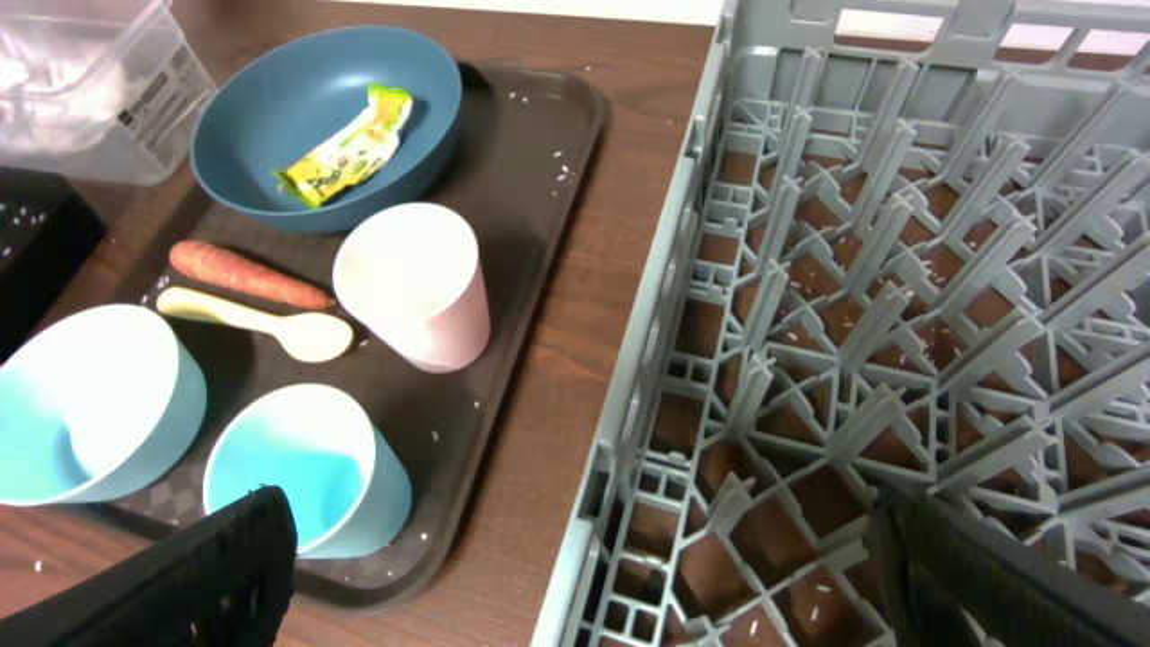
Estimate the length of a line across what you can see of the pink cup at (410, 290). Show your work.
Real span ~ 7.2 cm
Edge pixels: (342, 302), (482, 278)
Span in pixels = sqrt((482 - 342)**2 + (302 - 278)**2) = 142 px
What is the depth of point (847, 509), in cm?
29.5
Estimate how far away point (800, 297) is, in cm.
33.7
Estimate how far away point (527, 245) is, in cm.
40.4
